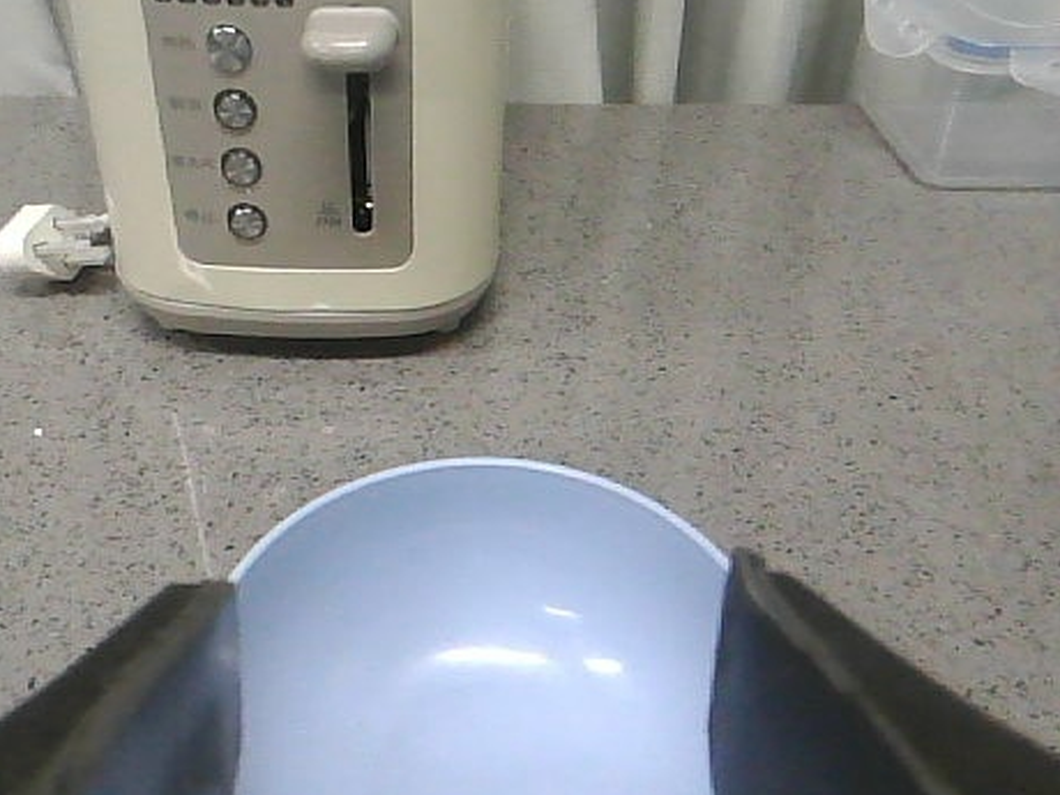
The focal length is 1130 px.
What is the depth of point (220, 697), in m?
0.105
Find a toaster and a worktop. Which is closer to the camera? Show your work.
Toaster: pixel (284, 104), depth: about 37.1 cm
Worktop: pixel (934, 392), depth: about 43.2 cm
Depths: 37.1 < 43.2
Closer: toaster
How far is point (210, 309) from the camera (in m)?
0.421
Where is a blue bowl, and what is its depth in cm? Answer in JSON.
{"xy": [485, 715], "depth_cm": 30.7}
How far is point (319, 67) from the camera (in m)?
0.363
